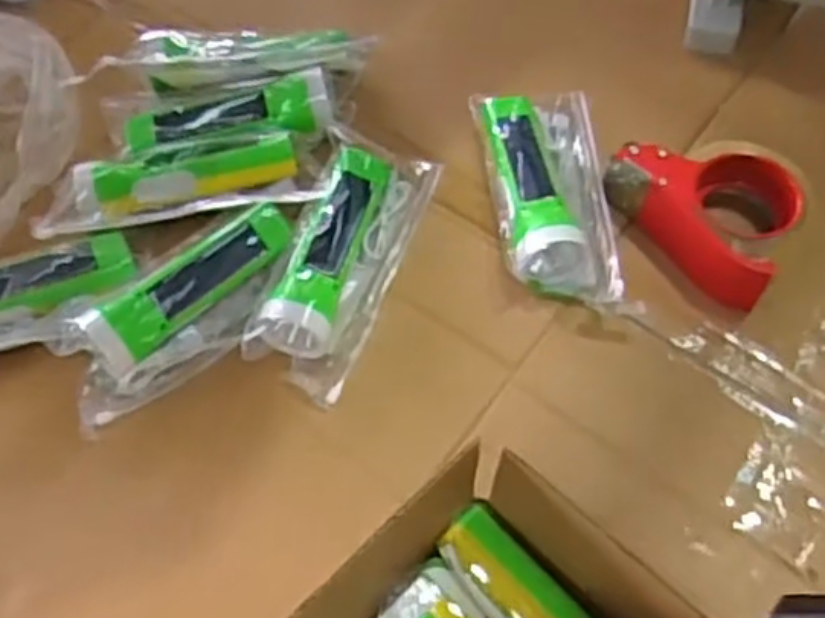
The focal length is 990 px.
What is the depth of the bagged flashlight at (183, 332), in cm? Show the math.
Endpoints: (85, 380), (292, 237)
Physical size ≈ 18.4 cm
Size in the image = √((292 - 85)² + (380 - 237)²) = 252 px
Distance = focal length × physical size / size in the image = 990 × 18.4 / 252 = 72.3 cm
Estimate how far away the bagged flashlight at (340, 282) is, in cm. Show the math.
Endpoints: (389, 152), (290, 380)
Physical size ≈ 18.8 cm
Size in the image = √((389 - 290)² + (380 - 152)²) = 249 px
Distance = focal length × physical size / size in the image = 990 × 18.8 / 249 = 74.7 cm
